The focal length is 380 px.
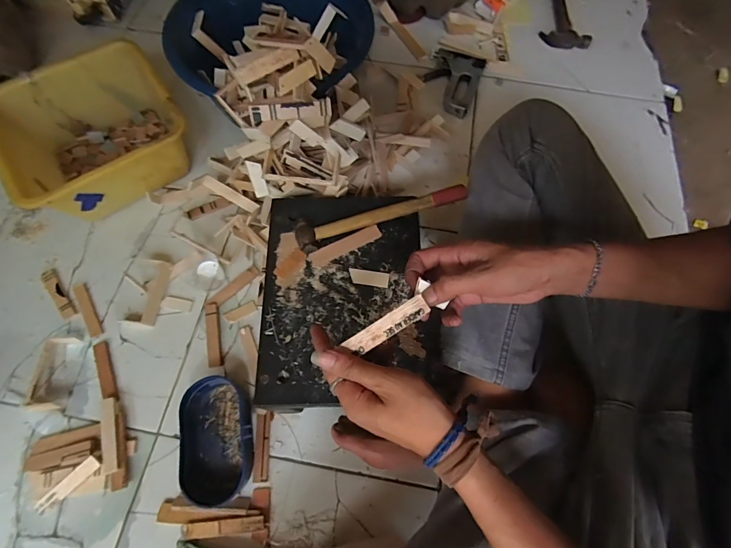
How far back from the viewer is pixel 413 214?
1.696 feet

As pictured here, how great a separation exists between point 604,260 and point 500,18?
2.558 ft

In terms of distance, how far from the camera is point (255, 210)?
63.5 centimetres

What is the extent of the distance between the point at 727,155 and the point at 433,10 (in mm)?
779

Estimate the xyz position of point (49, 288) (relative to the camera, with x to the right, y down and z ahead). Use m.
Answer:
(-0.502, 0.024, 0.612)

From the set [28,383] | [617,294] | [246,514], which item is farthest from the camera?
[28,383]

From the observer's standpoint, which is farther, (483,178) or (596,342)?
(483,178)

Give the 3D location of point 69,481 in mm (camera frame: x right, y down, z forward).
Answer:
(-387, 272, 501)

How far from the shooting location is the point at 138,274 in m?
0.623

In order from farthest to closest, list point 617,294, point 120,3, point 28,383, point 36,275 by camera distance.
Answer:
point 120,3
point 36,275
point 28,383
point 617,294

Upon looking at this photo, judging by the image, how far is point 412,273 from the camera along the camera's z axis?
1.233 ft

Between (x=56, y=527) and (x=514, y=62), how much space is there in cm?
111.8

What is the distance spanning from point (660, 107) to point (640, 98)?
0.044m

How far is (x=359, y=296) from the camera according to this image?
47.7 cm

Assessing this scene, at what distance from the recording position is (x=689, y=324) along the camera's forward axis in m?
0.433

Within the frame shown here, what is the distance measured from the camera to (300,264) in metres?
0.493

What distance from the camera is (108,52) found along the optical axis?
25.70 inches

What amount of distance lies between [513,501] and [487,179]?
37.7 centimetres

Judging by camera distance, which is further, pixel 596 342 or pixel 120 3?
pixel 120 3

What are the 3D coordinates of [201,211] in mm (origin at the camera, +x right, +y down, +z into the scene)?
(-287, -109, 672)

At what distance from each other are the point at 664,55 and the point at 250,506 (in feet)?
4.333

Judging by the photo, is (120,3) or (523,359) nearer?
(523,359)

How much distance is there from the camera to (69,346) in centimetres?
58.4
